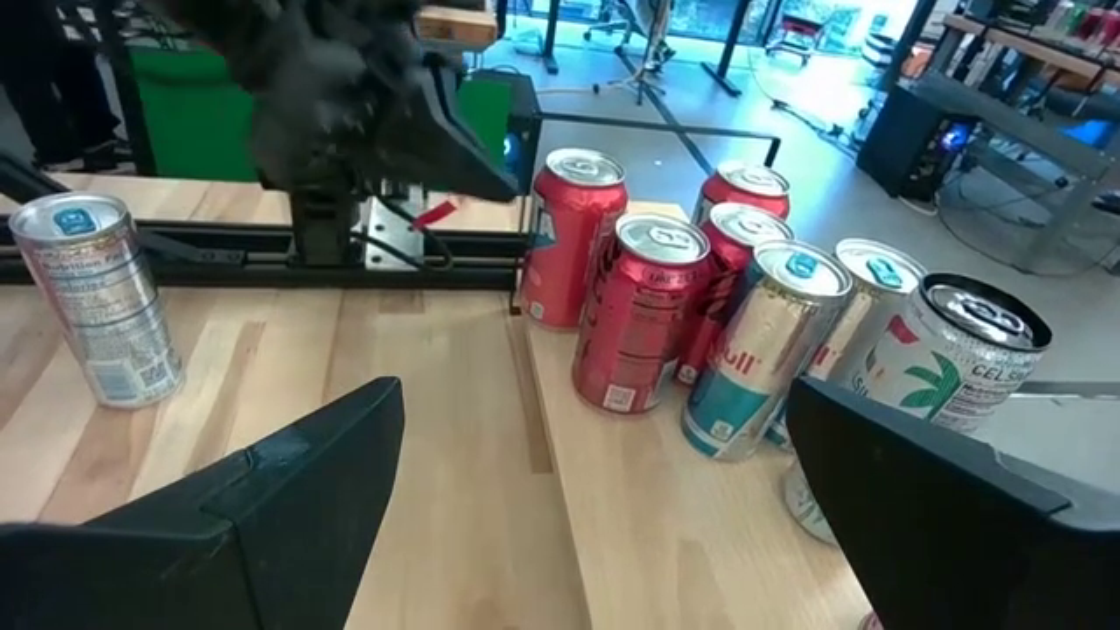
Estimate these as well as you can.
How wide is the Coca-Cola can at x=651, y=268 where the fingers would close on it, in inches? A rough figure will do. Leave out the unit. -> 2
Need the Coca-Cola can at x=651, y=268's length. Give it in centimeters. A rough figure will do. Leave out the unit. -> 13
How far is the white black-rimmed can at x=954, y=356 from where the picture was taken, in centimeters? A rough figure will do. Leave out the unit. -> 23
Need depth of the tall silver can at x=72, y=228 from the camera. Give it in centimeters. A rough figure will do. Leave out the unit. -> 31
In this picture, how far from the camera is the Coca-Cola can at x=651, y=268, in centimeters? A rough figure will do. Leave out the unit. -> 30
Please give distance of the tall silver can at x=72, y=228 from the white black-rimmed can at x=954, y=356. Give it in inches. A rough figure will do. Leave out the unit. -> 17
